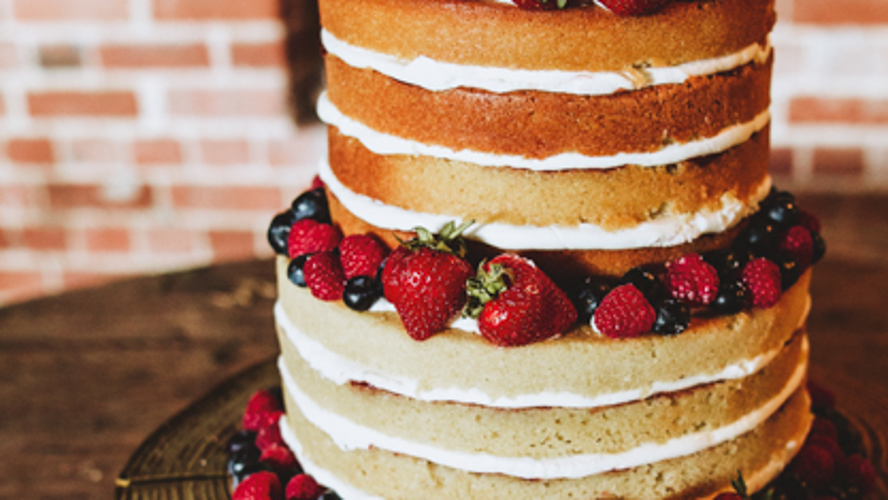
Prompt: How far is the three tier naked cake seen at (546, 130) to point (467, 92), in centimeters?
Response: 3.5cm.

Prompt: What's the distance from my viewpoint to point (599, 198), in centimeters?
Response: 72.1cm.

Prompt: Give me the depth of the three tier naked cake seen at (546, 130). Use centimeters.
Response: 70.6cm.

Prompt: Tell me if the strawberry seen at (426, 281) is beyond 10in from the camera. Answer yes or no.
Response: Yes.

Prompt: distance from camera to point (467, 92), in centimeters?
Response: 70.7cm.

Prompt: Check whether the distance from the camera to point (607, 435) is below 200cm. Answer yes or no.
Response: Yes.

